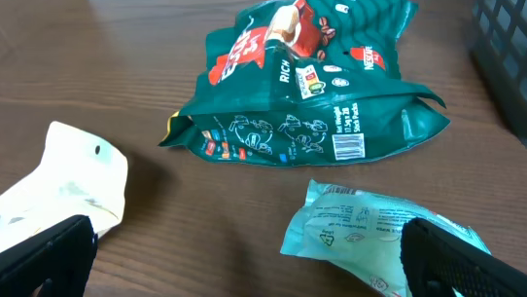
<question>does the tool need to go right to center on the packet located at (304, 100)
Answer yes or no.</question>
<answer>yes</answer>
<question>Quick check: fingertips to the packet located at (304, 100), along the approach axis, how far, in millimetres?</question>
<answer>144 mm</answer>
